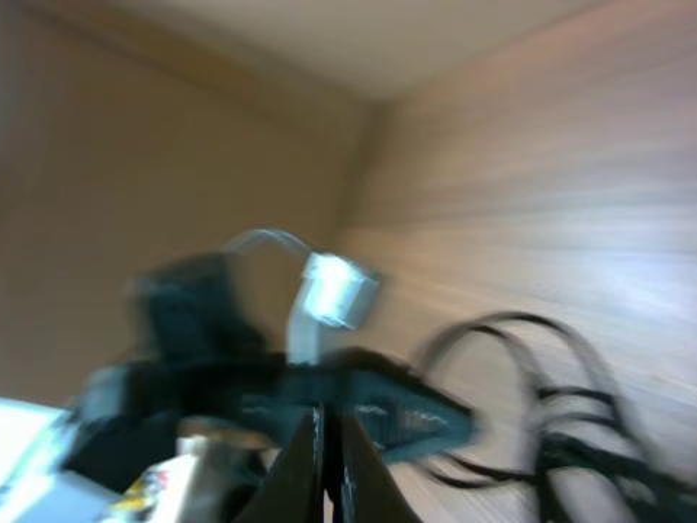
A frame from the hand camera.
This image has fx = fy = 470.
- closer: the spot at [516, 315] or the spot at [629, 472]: spot at [629, 472]
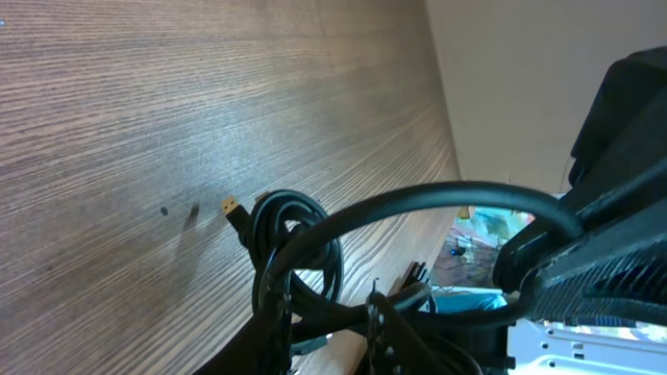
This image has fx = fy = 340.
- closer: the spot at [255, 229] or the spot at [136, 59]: spot at [255, 229]
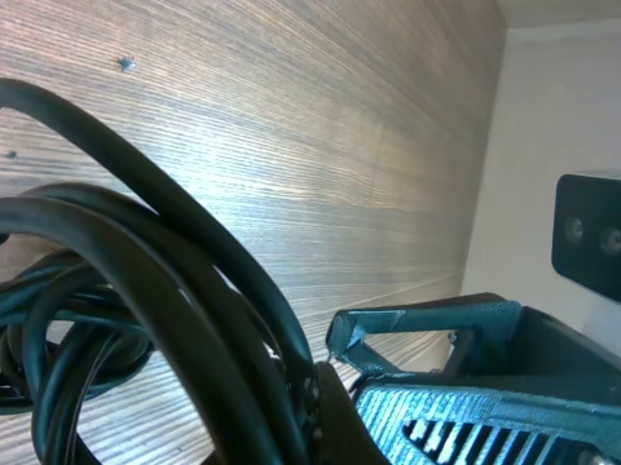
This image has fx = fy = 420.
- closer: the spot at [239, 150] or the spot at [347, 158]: spot at [239, 150]
